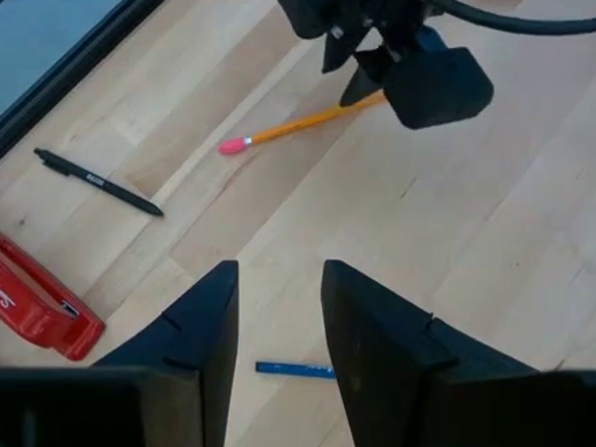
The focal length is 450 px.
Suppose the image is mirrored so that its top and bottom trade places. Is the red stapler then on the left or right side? left
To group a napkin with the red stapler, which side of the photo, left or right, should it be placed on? left
